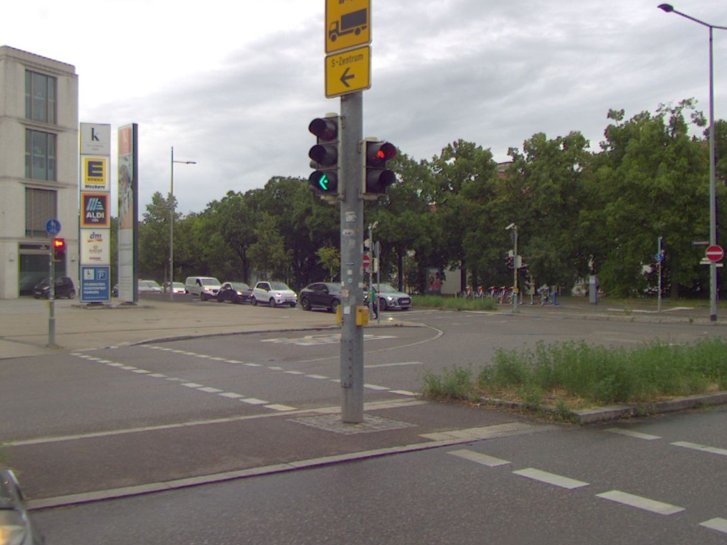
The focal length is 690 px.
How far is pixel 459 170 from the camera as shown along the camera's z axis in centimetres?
7011

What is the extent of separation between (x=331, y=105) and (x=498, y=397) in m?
3.96

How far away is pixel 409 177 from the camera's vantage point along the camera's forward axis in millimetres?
59771

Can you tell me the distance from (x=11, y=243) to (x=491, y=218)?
3700cm

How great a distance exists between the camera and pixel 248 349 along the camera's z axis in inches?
605

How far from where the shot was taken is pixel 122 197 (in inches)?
1420

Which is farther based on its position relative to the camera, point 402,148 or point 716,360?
point 402,148

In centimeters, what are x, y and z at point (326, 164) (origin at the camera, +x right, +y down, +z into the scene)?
(-41, -111, 732)

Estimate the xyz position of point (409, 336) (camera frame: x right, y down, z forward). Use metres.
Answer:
(1.18, 1.69, 19.38)

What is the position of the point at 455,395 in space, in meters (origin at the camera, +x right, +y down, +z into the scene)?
(1.14, 1.51, 9.17)

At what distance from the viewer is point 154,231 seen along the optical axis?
157ft

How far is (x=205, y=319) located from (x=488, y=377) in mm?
17706

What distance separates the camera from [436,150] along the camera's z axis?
7308cm

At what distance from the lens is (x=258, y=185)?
236 ft

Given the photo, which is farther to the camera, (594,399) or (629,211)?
(629,211)

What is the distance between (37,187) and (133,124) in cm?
1455

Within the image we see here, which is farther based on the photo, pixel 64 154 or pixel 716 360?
pixel 64 154

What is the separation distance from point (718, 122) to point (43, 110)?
4907 cm

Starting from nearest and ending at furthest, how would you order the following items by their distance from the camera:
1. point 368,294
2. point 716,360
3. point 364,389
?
point 364,389, point 716,360, point 368,294

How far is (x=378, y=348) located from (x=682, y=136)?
40.1 m

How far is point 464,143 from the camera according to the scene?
74142 mm

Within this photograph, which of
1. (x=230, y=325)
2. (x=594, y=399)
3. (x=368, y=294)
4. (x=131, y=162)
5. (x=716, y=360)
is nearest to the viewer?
(x=594, y=399)

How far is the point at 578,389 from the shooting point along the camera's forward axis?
891 centimetres
